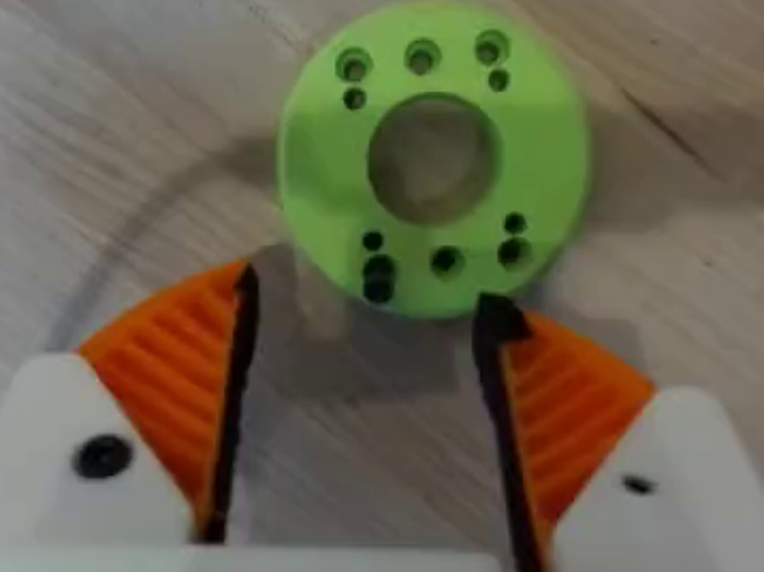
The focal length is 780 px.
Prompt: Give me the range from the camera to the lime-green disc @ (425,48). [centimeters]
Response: 21.6 centimeters.

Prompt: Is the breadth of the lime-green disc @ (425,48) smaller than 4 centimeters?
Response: No.

